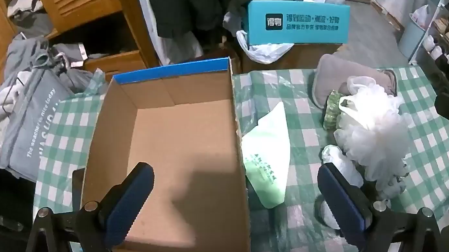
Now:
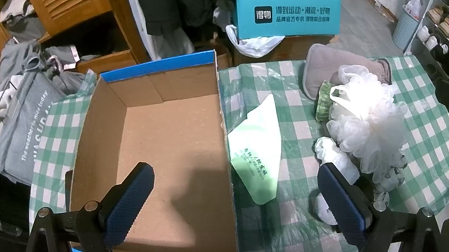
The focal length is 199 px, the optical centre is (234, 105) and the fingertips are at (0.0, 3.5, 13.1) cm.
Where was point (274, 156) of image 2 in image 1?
[283, 162]
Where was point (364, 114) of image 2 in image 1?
[371, 124]
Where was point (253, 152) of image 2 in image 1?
[263, 158]
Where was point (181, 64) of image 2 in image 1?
[195, 70]
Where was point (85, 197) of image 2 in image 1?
[91, 197]
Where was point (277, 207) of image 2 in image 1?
[285, 211]
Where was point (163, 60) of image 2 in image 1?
[178, 65]
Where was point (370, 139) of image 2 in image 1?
[375, 148]
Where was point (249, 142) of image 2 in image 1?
[260, 148]
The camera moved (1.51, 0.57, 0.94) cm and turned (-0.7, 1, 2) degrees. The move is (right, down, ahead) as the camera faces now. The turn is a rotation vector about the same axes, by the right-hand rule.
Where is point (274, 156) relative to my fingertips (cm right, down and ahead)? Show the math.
Match in image 1: (283, 162)
Lens distortion: small
Corrected for the turn = (283, 162) rotated by (0.7, -1, -2) degrees = (281, 157)
Shift in x = 281 - 274 = 7 px, too small to triangulate
Depth by eye ~ 30.0 cm
Right of the camera ~ 6.1 cm
Down from the camera ~ 7.9 cm
From the fingertips = (right, down, depth) - fingertips = (6.1, 7.9, 30.0) - (0.0, 3.5, 13.1) = (6.1, 4.4, 16.9) cm
Between the fingers? no
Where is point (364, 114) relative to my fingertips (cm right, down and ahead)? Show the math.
Match in image 1: (371, 124)
Lens distortion: too large to triangulate
Depth by eye ~ 24.5 cm
Right of the camera ~ 18.8 cm
Down from the camera ~ 1.2 cm
From the fingertips = (right, down, depth) - fingertips = (18.8, 1.2, 24.5) - (0.0, 3.5, 13.1) = (18.8, -2.3, 11.4) cm
Between the fingers? no
